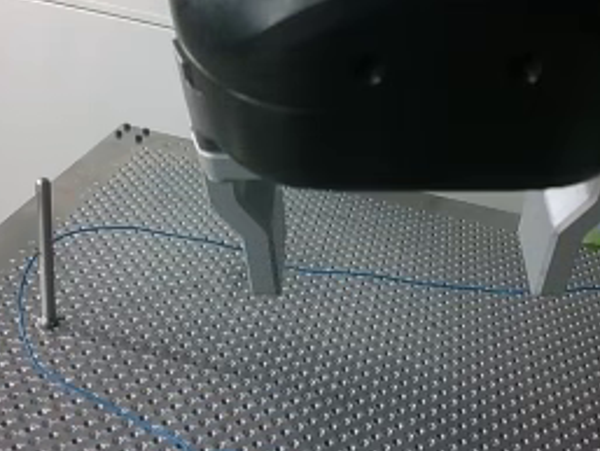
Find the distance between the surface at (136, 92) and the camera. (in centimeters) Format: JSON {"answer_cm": 160.3}
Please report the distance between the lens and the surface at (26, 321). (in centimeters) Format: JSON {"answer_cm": 70.6}
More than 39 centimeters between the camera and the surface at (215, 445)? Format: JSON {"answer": true}
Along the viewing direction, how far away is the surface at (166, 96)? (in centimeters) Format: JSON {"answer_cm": 159.4}
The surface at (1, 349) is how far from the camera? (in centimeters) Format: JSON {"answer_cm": 66.8}
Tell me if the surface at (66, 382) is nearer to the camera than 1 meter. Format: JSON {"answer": true}
